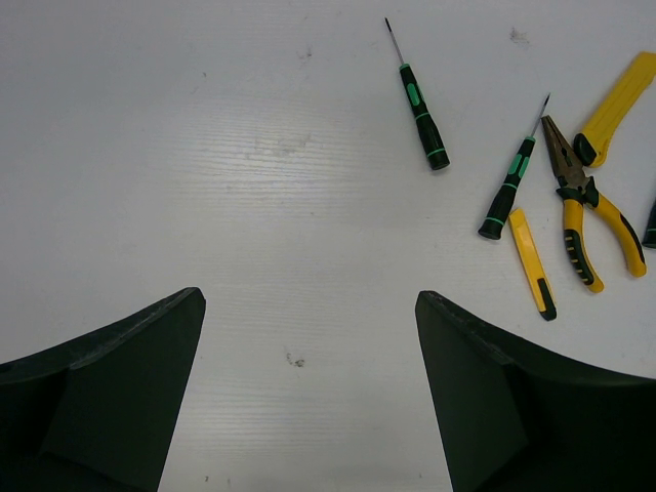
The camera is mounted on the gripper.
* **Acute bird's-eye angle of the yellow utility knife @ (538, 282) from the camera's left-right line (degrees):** 71
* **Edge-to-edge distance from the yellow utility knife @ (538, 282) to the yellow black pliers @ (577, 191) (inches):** 0.9
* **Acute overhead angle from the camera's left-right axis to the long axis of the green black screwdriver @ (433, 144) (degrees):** 71
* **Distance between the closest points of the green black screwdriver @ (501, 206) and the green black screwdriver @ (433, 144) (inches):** 1.9
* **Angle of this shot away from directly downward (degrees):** 4
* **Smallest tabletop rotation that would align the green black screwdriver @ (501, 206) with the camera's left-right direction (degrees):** 62
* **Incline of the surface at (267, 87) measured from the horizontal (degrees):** 0
